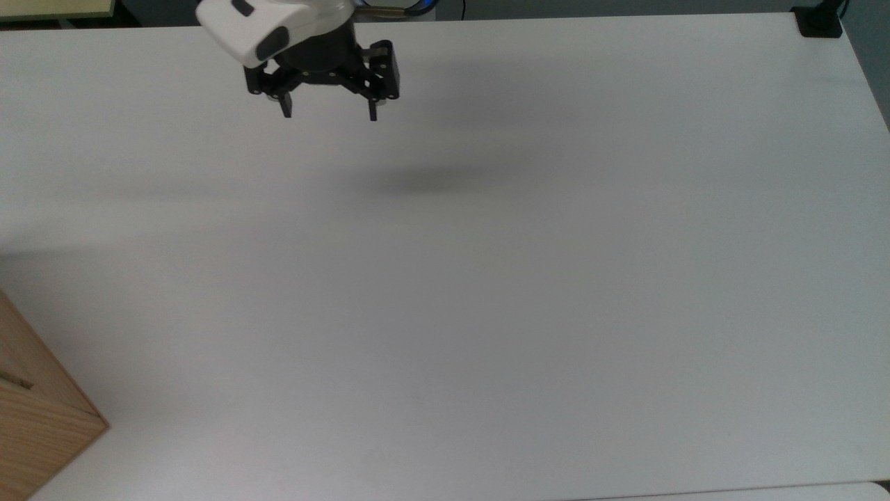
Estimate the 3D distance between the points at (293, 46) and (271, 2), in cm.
6.1
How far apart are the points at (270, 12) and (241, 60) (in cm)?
4.3
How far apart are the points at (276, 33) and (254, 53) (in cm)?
2.3
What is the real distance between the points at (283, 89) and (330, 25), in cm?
13.3
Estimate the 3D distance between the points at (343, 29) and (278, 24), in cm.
7.3
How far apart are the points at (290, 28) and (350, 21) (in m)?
0.072
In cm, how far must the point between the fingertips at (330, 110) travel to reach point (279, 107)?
5.4
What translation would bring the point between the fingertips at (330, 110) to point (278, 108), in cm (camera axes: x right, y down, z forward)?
-5.3, 0.1, -1.7
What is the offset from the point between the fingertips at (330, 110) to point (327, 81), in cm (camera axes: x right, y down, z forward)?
0.9, -1.4, -6.8
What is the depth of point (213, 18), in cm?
48.0
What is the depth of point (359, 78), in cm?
62.2
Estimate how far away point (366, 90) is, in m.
0.628
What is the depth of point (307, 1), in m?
0.473
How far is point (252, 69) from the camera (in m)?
0.598
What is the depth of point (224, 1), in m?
0.481
